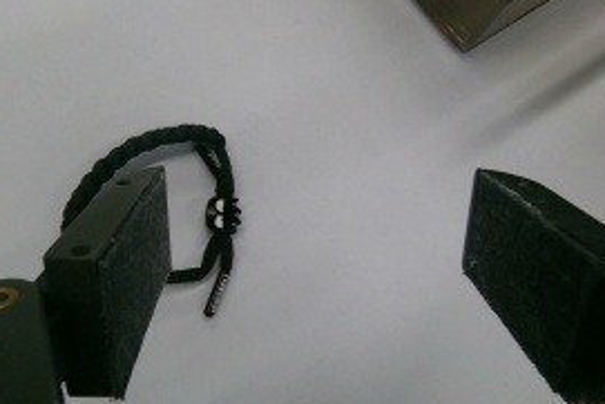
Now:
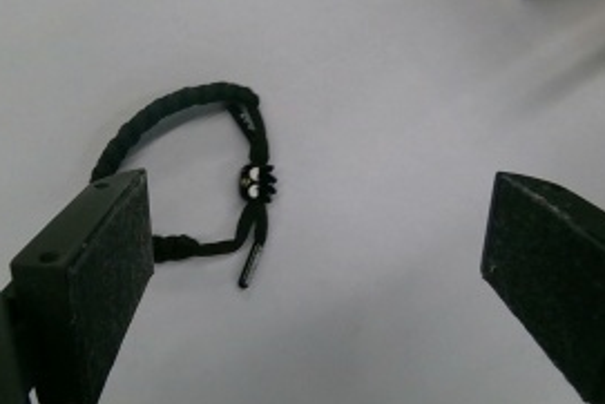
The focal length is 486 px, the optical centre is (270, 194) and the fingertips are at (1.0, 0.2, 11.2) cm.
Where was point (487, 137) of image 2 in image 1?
[435, 174]
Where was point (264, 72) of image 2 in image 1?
[229, 119]
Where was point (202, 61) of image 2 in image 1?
[173, 108]
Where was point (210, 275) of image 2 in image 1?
[178, 304]
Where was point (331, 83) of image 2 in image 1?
[291, 128]
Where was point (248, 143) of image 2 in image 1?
[215, 180]
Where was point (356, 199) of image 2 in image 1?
[316, 231]
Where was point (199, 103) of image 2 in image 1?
[169, 144]
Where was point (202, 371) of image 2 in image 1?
[167, 402]
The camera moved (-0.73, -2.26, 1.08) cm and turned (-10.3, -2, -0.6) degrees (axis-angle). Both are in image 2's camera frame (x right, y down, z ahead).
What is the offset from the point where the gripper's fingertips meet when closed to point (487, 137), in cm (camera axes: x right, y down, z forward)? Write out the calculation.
Match in image 1: (435, 174)
Lens distortion: small
With the camera's turn undone = (435, 174) rotated by (10.3, 2, 0.6) degrees = (459, 86)
Parallax in y = 86 - 137 = -51 px
Pixels from centre = 86 - 194 = -108 px
Depth = (focal length * move down - pixels from centre * move ahead) / parallax = (486 * (-2.26) - (-108) * 1.08) / (-51) = (-1098.36 - (-116.64)) / (-51) = -981.72 / (-51) = 19.2 cm
Right of the camera = (x - centre x) * depth / focal length = (487 - 270) * 19.2 / 486 = 8.6 cm
Down from the camera = (y - centre y) * depth / focal length = (137 - 194) * 19.2 / 486 = -2.3 cm
Offset = (right, down, depth) - fingertips = (8.6, -2.3, 19.2) - (1.0, 0.2, 11.2) = (7.6, -2.5, 8.0) cm
Between the fingers? no
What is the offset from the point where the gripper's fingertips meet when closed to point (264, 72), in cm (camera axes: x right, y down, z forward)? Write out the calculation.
Match in image 1: (229, 119)
Lens distortion: small
With the camera's turn undone = (229, 119) rotated by (10.3, 2, 0.6) degrees = (246, 26)
Parallax in y = 26 - 72 = -46 px
Pixels from centre = 26 - 194 = -168 px
Depth = (focal length * move down - pixels from centre * move ahead) / parallax = (486 * (-2.26) - (-168) * 1.08) / (-46) = (-1098.36 - (-181.44)) / (-46) = -916.92 / (-46) = 19.9 cm
Right of the camera = (x - centre x) * depth / focal length = (264 - 270) * 19.9 / 486 = -0.2 cm
Down from the camera = (y - centre y) * depth / focal length = (72 - 194) * 19.9 / 486 = -5.0 cm
Offset = (right, down, depth) - fingertips = (-0.2, -5.0, 19.9) - (1.0, 0.2, 11.2) = (-1.2, -5.2, 8.7) cm
Between the fingers? no
